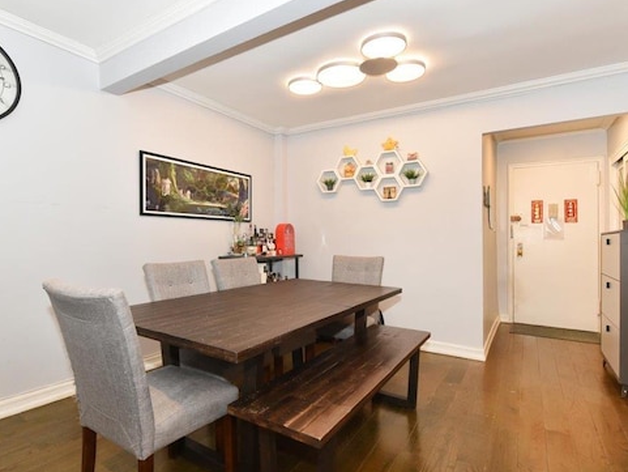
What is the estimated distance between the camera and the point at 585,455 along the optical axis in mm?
2027

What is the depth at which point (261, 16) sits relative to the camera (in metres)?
1.81

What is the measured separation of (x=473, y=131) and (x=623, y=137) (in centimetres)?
151

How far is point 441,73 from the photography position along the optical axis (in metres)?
3.07

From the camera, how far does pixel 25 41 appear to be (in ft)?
7.11

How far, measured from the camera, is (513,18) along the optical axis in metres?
2.33

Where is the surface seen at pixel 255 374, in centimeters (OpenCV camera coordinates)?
(-27, 62, 161)

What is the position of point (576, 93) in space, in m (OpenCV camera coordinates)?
(2.15, -1.18, 3.20)

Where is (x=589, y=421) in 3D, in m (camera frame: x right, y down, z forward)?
(1.66, 1.13, 2.40)

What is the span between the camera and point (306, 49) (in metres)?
2.55

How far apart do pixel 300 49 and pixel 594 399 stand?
318 cm

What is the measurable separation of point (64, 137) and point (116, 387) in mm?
1998

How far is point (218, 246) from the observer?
3.64 meters

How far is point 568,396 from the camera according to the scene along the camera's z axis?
2.74 meters

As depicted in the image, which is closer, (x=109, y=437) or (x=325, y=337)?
(x=109, y=437)

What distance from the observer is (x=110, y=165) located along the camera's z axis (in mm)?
2648

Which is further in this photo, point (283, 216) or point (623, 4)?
point (283, 216)

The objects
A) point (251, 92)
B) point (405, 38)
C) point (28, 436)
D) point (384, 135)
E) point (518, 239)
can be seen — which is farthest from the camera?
point (518, 239)

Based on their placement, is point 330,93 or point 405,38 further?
point 330,93

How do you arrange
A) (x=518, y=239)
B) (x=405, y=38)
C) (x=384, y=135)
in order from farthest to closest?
(x=518, y=239) > (x=384, y=135) > (x=405, y=38)

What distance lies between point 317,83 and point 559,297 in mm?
3923

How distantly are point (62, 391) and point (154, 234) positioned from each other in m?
1.32

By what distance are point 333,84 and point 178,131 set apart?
1472mm
